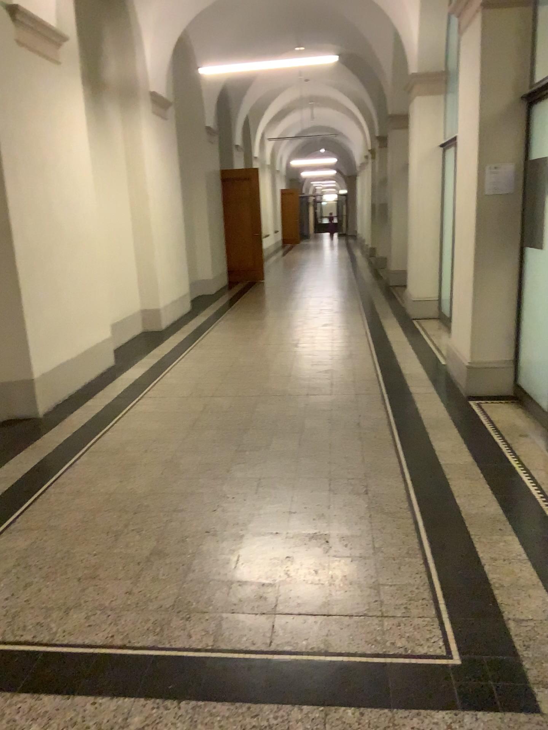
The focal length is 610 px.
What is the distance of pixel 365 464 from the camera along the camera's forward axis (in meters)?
3.61

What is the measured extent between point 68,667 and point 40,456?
212cm

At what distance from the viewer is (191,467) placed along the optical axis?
3.67 metres

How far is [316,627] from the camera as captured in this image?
2.22 metres

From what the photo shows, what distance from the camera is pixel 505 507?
9.88ft

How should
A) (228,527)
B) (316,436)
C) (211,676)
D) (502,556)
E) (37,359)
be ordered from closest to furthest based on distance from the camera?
(211,676)
(502,556)
(228,527)
(316,436)
(37,359)

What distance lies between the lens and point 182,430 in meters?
4.31

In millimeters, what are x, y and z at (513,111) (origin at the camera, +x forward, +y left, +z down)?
(4348, -1708, -1802)

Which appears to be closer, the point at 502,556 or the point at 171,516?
the point at 502,556

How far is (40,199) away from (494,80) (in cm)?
351

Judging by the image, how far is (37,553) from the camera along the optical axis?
2.80 metres

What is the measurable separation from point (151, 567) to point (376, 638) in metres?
1.03

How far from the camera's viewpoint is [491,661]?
2012 mm

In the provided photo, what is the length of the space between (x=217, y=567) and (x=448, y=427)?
6.96 ft

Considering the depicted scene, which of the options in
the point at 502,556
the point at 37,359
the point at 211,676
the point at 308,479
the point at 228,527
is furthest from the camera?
the point at 37,359

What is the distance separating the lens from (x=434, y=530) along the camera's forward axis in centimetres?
283

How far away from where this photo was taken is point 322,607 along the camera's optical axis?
233 cm

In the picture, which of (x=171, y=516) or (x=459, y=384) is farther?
(x=459, y=384)

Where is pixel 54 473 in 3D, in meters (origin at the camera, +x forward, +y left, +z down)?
(3.68, 1.34, 0.67)

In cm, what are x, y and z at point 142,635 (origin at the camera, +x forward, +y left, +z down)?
(221, 48, 99)

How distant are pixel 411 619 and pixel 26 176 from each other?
13.3ft

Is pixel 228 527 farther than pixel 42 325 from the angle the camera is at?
No

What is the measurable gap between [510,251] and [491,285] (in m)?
0.29
